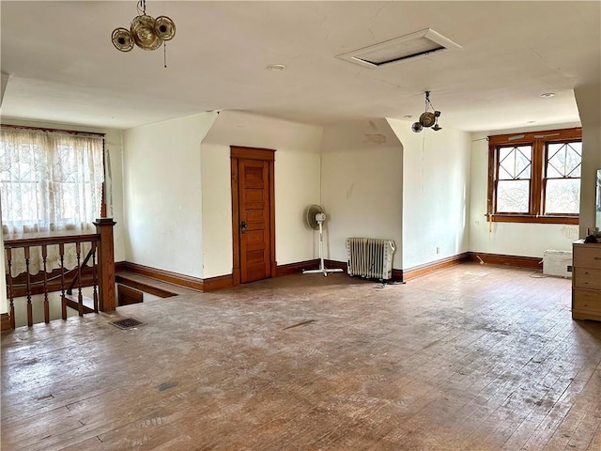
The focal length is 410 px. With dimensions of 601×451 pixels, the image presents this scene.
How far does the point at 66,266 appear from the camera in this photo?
22.1ft

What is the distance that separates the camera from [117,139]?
24.2 ft

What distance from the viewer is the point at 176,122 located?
6.25 m

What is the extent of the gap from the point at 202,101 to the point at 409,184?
355cm

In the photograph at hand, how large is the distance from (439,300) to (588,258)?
5.78 feet

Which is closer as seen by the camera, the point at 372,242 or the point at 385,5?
the point at 385,5

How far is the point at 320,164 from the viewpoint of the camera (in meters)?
7.72

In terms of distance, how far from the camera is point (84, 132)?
6891 millimetres

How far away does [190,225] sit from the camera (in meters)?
6.14

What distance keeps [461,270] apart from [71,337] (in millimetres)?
6309

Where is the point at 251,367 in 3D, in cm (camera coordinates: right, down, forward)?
(-41, 118, 341)

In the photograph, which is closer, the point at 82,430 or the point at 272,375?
the point at 82,430

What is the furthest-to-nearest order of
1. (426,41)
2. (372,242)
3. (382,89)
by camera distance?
1. (372,242)
2. (382,89)
3. (426,41)

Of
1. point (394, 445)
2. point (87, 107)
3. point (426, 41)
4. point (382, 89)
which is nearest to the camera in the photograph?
point (394, 445)

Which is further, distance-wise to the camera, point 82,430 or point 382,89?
point 382,89

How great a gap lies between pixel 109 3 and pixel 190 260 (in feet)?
14.0

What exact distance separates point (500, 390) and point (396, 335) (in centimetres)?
125

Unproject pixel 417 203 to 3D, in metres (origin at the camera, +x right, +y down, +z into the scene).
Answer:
(1.97, -0.37, 6.93)

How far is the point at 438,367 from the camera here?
3.39 meters

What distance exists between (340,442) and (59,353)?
275 centimetres

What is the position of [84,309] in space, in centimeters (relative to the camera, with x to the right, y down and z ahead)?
(-322, 125, 615)

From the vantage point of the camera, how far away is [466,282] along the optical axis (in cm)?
660

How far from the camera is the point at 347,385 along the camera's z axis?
3.08 m
